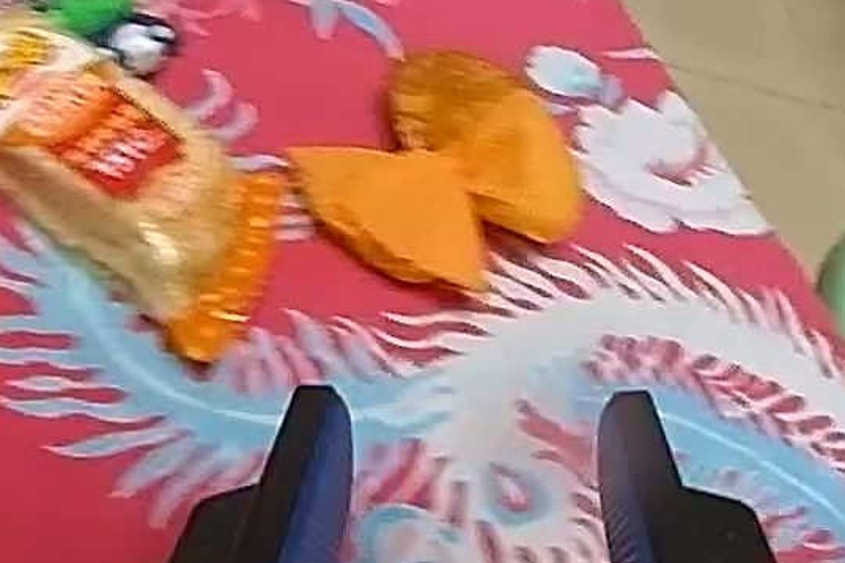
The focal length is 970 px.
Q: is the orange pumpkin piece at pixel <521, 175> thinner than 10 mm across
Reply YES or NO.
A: NO.
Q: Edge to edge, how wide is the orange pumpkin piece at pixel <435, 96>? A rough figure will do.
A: 29 mm.
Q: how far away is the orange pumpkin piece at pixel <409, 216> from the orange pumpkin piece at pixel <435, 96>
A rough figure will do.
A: 37 mm.
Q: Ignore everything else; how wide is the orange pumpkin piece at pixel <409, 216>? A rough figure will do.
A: 39 mm.
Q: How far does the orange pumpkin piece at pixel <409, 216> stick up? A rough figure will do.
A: 16 mm.
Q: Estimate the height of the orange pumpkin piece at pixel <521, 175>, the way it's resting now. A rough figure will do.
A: 27 mm.
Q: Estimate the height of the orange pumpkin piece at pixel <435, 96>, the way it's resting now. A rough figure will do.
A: 27 mm.
